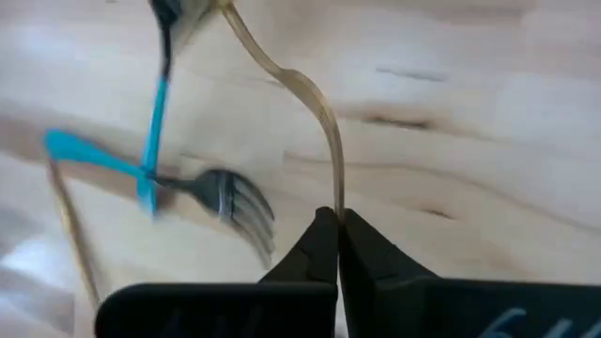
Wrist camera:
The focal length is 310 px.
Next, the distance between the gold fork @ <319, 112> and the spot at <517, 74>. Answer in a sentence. The 3D distance between the gold fork @ <319, 112> and the spot at <517, 74> comes to 8.0 centimetres.
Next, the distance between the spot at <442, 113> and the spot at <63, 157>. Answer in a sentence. The 3D distance between the spot at <442, 113> and the spot at <63, 157> comes to 24.2 centimetres.
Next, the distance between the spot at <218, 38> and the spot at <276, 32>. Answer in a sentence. The 3D distance between the spot at <218, 38> and the spot at <276, 32> comes to 3.3 centimetres.
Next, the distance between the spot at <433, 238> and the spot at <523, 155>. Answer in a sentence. The 3D distance between the spot at <433, 238> and the spot at <523, 155> comes to 4.9 centimetres.
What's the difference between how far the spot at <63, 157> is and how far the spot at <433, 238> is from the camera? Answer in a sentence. Seen from the camera, the spot at <63, 157> lies further off than the spot at <433, 238> by about 7.5 centimetres.
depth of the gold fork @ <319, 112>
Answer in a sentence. The gold fork @ <319, 112> is at a depth of 14.4 centimetres.
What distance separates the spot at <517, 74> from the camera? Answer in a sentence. Seen from the camera, the spot at <517, 74> lies at a depth of 11.5 centimetres.
